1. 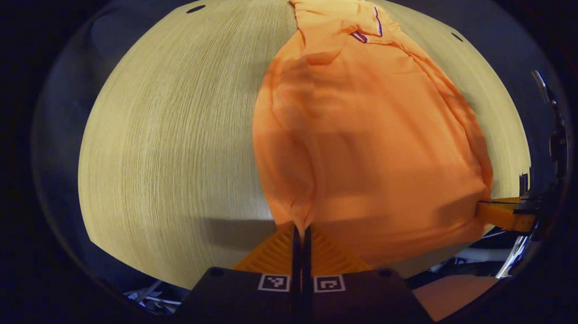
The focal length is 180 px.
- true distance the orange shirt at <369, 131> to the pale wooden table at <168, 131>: 22 cm
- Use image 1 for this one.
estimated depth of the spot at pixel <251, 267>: 9 cm
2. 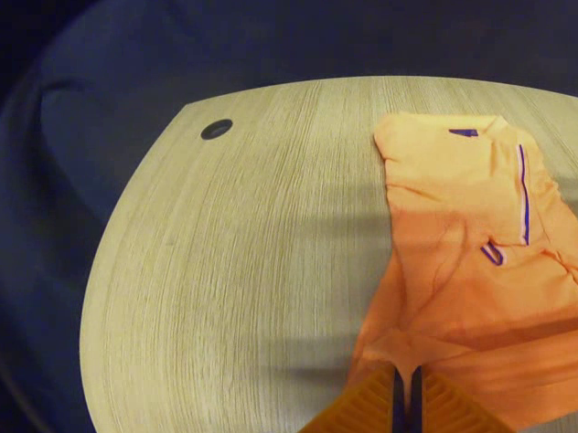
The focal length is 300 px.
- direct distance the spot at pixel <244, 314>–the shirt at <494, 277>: 24 cm
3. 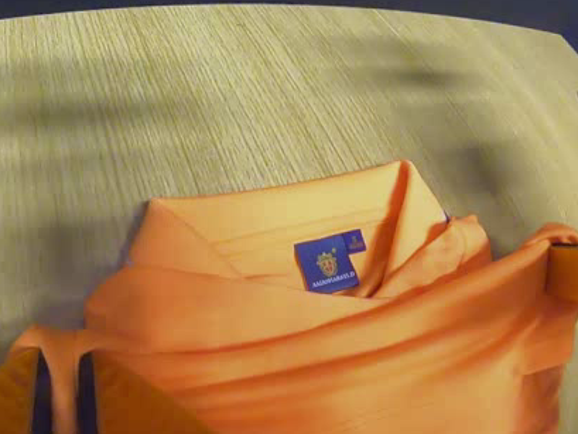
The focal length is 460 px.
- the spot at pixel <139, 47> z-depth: 27 cm
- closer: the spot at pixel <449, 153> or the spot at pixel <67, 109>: the spot at pixel <67, 109>
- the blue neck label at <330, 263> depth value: 23 cm
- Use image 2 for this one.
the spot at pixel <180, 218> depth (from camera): 37 cm
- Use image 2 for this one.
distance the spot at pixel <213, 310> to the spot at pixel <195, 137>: 36 cm
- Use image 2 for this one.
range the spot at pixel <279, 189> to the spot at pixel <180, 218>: 14 cm
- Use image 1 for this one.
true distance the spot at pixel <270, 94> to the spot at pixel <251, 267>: 18 cm
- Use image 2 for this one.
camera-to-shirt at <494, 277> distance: 21 cm
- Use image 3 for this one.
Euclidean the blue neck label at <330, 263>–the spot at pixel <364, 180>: 6 cm
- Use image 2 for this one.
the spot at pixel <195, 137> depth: 51 cm
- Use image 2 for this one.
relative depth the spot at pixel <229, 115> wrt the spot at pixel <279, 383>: 31 cm
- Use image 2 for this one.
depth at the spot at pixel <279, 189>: 35 cm
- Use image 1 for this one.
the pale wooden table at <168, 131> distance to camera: 17 cm
